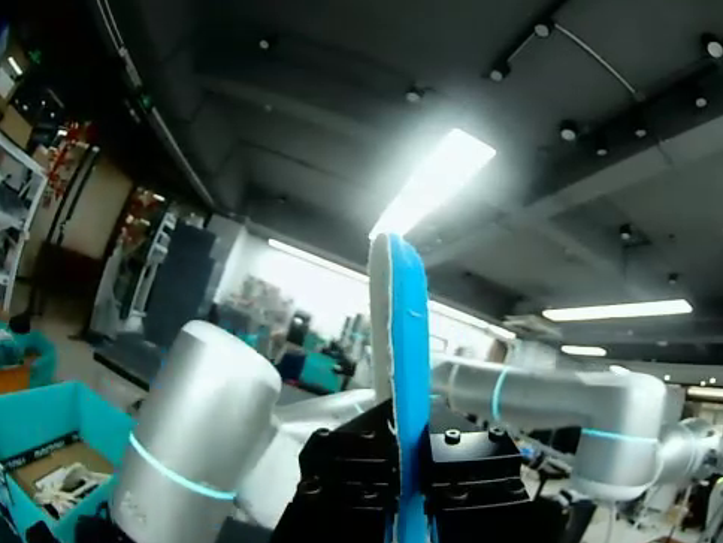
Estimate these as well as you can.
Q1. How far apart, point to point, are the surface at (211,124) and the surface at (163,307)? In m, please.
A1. About 2.528 meters, straight-line.

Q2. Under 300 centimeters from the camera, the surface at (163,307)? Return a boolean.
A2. true

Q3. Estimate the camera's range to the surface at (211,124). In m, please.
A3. The depth is 3.069 meters.

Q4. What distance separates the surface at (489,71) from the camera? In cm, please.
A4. The camera is 155.5 centimeters from the surface at (489,71).

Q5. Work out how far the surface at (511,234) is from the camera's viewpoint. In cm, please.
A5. 292.9 centimeters.

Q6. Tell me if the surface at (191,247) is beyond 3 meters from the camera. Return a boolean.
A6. false

